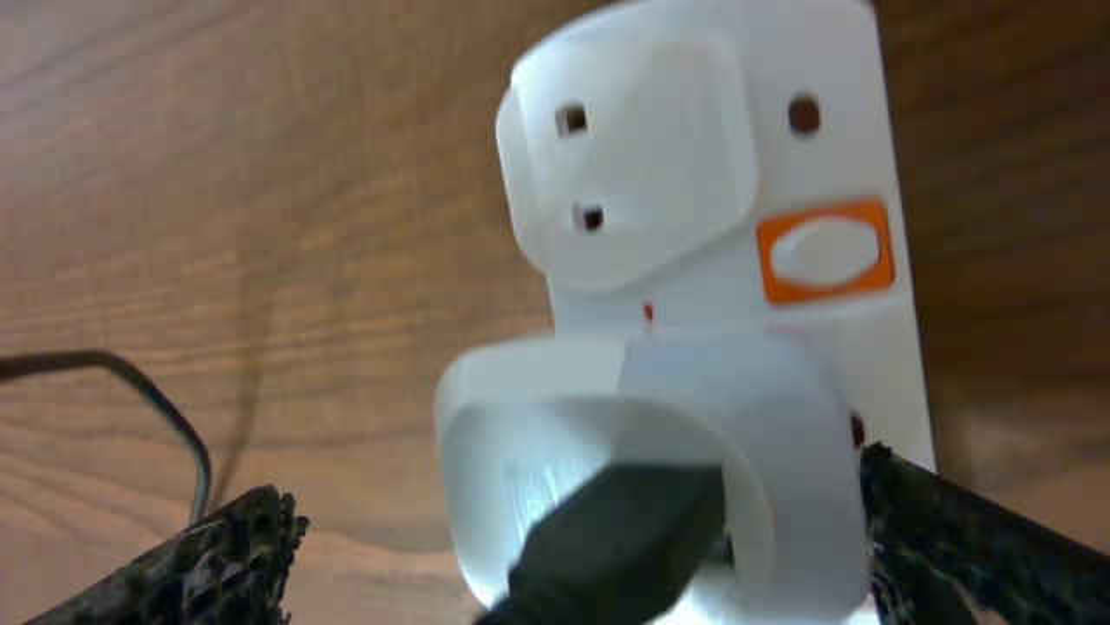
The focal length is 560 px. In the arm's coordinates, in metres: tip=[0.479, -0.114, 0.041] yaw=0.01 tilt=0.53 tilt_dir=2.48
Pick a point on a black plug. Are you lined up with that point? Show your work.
Black plug: pixel (614, 549)
Going straight down, the gripper lands at: (548, 516)
Error right in the picture: about 0.022 m
Error up in the picture: about 0.017 m, ignoring height (the point only appears below the landing spot because of the viewpoint)
Picture right, in the arm's axes = (cos(yaw), sin(yaw)) = (cos(0.01), sin(0.01)) = (1.000, 0.010)
Picture up, in the arm's axes = (-sin(yaw), cos(yaw)) = (-0.010, 1.000)
Move = error right * picture right + error up * picture up = 0.022 * (1.000, 0.010) + 0.017 * (-0.010, 1.000) = (0.022, 0.017) m
Goal = tip + move = (0.479, -0.114) + (0.022, 0.017) = (0.501, -0.097) m
Length of the move = sqrt(0.022^2 + 0.017^2) = 0.028 m
Lined up (within 0.02 m)? 0.028 >= 0.02, so no
